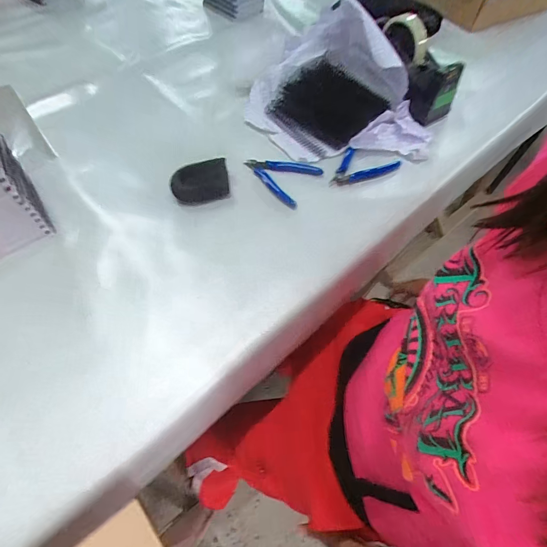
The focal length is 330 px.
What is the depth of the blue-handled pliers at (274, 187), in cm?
53.6
